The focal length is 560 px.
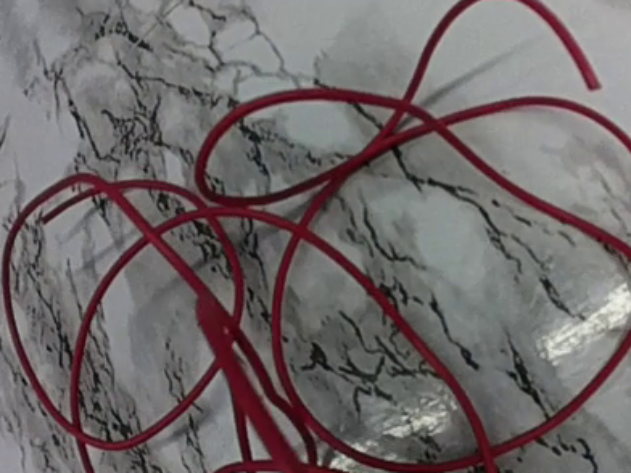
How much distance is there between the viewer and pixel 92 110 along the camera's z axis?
0.489ft

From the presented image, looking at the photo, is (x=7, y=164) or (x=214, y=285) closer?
(x=214, y=285)

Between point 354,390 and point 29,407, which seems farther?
point 29,407

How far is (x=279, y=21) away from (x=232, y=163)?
40 millimetres

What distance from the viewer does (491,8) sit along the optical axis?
117mm

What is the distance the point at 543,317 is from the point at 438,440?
0.100 feet

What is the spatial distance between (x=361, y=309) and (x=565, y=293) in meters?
0.040

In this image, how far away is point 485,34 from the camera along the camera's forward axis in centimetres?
11.6

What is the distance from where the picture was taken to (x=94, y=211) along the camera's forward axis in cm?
13.9

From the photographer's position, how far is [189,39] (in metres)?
0.144

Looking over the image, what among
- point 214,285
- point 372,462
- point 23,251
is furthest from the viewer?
point 23,251

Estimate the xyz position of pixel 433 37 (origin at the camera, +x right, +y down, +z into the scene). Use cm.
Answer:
(2.6, -4.6, 12.0)

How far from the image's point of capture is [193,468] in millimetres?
111

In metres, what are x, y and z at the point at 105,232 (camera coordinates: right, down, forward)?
(-0.054, -0.001, 0.135)

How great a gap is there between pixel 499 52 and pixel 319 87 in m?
0.042

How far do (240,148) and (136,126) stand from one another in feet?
0.113

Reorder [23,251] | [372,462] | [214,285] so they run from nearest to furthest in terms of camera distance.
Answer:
[372,462] < [214,285] < [23,251]

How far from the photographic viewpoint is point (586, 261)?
97mm

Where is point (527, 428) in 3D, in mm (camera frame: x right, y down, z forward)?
(38, 35, 93)

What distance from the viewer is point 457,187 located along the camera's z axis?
109mm

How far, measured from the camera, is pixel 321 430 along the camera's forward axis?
10.3cm

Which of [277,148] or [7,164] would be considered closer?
[277,148]

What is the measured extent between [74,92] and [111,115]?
2.1 cm
